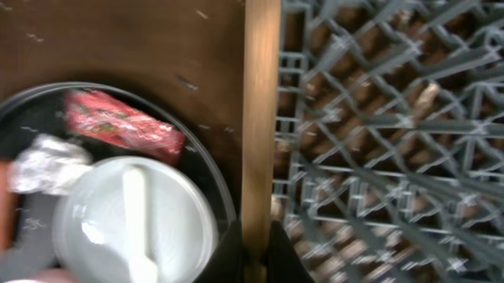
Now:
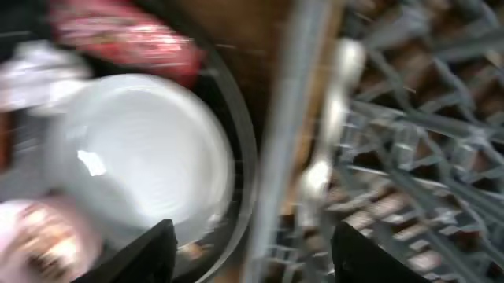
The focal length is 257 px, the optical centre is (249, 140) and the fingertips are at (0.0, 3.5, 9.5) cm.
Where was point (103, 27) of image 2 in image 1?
[104, 120]
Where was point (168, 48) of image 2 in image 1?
[155, 134]
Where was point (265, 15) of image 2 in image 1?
[230, 102]
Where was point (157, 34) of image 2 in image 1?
[146, 124]
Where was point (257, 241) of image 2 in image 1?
out of view
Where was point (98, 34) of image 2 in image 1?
[100, 125]
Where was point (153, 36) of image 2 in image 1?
[143, 125]
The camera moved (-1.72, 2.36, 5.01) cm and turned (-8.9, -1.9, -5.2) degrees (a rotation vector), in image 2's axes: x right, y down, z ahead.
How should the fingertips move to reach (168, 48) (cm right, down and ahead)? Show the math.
Match in image 1: (155, 134)
Lens distortion: small
With the camera's turn undone = (155, 134) rotated by (8.9, 1.9, 5.2) degrees = (166, 86)
Disparity in y = 86 - 48 = 38 px
Pixels from centre = 86 - 140 = -54 px
Depth = (focal length * move down - pixels from centre * move ahead) / disparity = (257 * 2.36 - (-54) * 5.01) / 38 = (606.52 - (-270.54)) / 38 = 877.06 / 38 = 23.1 cm
Right of the camera ≈ -7.4 cm
Down from the camera ≈ -8.4 cm
From the fingertips = (right, down, depth) - fingertips = (-7.4, -8.4, 23.1) - (0.0, 3.5, 9.5) = (-7.4, -11.9, 13.6) cm
Between the fingers? no
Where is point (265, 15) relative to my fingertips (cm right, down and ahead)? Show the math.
Match in image 1: (230, 102)
Lens distortion: small
With the camera's turn undone = (230, 102) rotated by (8.9, 1.9, 5.2) degrees = (244, 59)
Disparity in y = 59 - 15 = 44 px
Pixels from centre = 59 - 140 = -81 px
Depth = (focal length * move down - pixels from centre * move ahead) / disparity = (257 * 2.36 - (-81) * 5.01) / 44 = (606.52 - (-405.81)) / 44 = 1012.33 / 44 = 23.0 cm
Right of the camera ≈ 1.5 cm
Down from the camera ≈ -11.4 cm
From the fingertips = (right, down, depth) - fingertips = (1.5, -11.4, 23.0) - (0.0, 3.5, 9.5) = (1.5, -14.9, 13.5) cm
Between the fingers? no
